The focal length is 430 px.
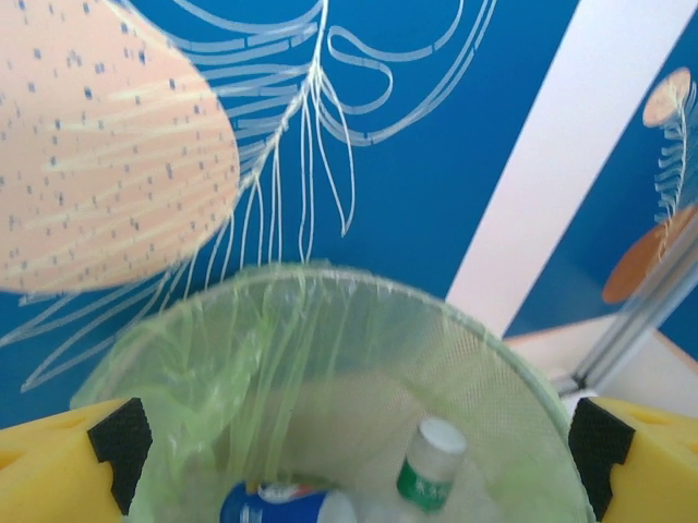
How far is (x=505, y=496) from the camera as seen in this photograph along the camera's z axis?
0.28m

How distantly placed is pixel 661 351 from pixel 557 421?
1.656 feet

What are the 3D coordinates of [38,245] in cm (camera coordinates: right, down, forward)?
(-17.5, -0.9, 23.9)

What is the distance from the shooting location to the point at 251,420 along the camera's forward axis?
1.132 ft

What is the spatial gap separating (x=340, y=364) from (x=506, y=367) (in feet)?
0.40

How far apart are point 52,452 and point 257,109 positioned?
0.21 m

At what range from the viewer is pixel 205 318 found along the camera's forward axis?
0.878ft

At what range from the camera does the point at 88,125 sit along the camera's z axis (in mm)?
213

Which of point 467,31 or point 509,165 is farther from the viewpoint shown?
point 509,165

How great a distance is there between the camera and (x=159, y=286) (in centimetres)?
28.8

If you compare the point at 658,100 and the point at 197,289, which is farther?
the point at 658,100

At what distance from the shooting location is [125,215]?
24.9 centimetres

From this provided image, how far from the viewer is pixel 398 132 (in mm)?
289

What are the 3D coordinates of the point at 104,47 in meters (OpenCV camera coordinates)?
(-0.114, -0.099, 0.197)

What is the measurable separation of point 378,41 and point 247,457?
13.01 inches

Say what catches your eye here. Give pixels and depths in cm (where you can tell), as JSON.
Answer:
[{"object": "bin", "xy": [502, 369], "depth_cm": 29.5}, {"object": "blue-labelled bottle", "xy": [279, 507]}, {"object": "green-labelled bottle", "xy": [431, 465], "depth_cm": 30.6}]

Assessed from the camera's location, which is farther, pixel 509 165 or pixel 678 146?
pixel 678 146

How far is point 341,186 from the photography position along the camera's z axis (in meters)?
0.30
